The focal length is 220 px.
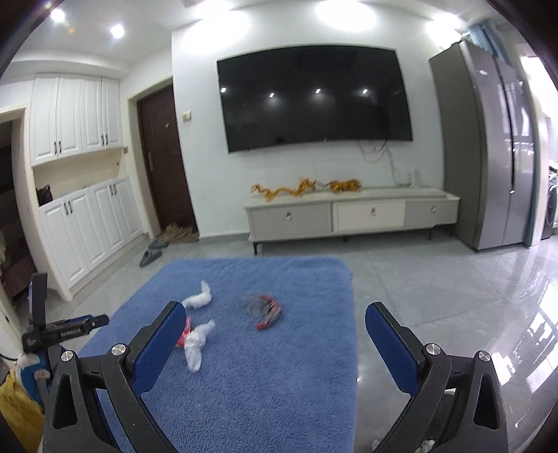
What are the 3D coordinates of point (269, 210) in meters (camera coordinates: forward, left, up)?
(1.545, 0.065, 0.118)

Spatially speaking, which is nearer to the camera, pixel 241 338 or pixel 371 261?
pixel 241 338

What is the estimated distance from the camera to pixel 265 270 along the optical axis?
536mm

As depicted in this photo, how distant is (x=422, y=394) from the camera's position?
1.62 inches

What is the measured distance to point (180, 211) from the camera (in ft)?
8.48

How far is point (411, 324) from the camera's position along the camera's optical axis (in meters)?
0.78

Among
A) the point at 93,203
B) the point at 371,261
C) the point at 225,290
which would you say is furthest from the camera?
the point at 93,203

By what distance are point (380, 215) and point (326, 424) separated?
1.53m

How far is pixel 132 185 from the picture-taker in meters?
2.39

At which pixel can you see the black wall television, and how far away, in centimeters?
(314, 97), 144.1 centimeters

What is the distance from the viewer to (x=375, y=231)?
153.7 cm

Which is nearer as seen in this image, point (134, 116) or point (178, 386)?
point (178, 386)

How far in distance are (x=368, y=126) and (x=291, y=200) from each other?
0.87m

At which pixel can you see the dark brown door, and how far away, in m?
(167, 163), 2.403 m

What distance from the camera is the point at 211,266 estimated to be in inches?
23.29

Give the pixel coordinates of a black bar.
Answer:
(63, 331)

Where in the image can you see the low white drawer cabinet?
[349, 216]

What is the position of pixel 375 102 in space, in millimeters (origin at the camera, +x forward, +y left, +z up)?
(1390, -771, 1011)

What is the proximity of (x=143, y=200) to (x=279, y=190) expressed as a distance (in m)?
1.99

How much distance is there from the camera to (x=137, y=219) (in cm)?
252.6

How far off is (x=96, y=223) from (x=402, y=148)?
3.21 m
